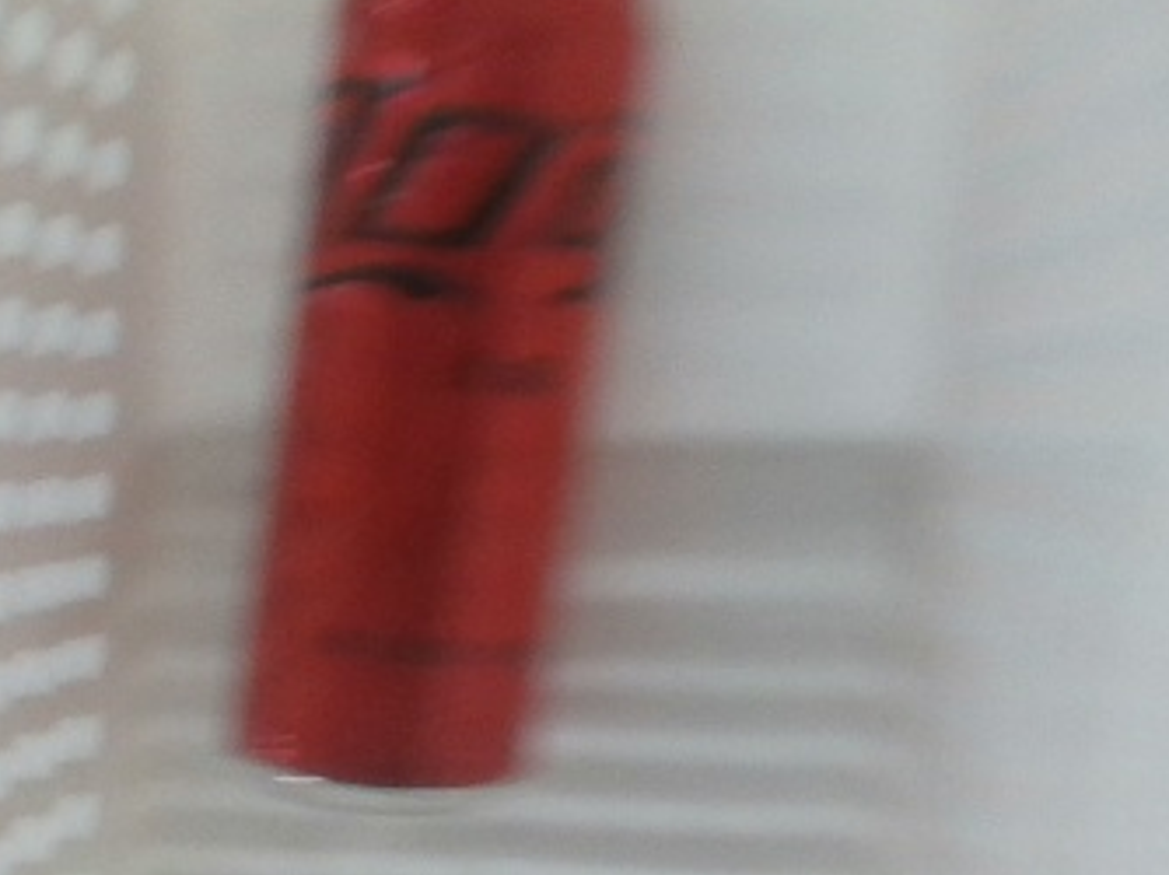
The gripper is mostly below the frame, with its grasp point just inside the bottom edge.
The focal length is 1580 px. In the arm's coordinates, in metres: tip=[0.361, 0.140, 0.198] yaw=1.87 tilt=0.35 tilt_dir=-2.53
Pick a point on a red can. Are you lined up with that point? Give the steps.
Red can: at (442, 355)
Where the gripper would land: (671, 572)
Offset right in the picture ≈ -0.032 m
Offset up in the picture ≈ 0.043 m
Picture right, in the arm's axes = (cos(yaw), sin(yaw)) = (cos(1.87), sin(1.87)) = (-0.295, 0.956)
Picture up, in the arm's axes = (-sin(yaw), cos(yaw)) = (-0.956, -0.295)
Move = offset right · picture right + offset up · picture up = -0.032 · (-0.295, 0.956) + 0.043 · (-0.956, -0.295) = (-0.032, -0.043) m
Goal = tip + move = (0.361, 0.140) + (-0.032, -0.043) = (0.329, 0.097) m
Length of the move = √((-0.032)² + (-0.043)²) = 0.054 m
Lined up (within 0.02 m)? 0.054 ≥ 0.02, so no
